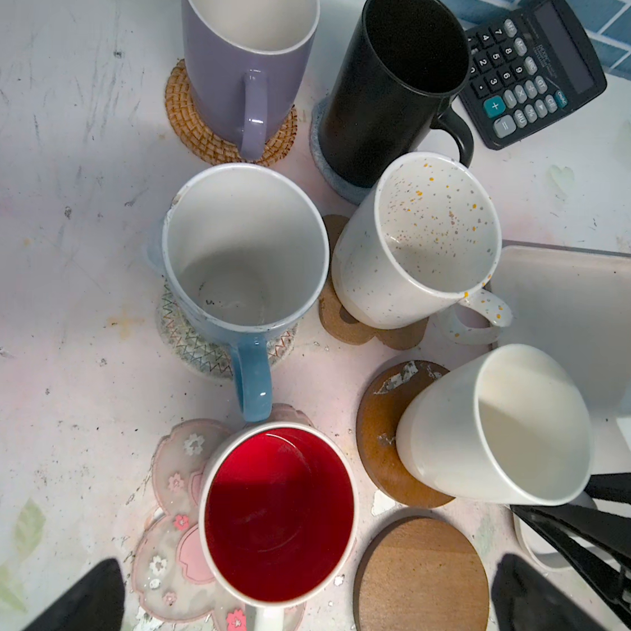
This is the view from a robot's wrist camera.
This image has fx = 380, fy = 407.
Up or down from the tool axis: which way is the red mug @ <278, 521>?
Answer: down
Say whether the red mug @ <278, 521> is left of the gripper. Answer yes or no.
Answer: yes
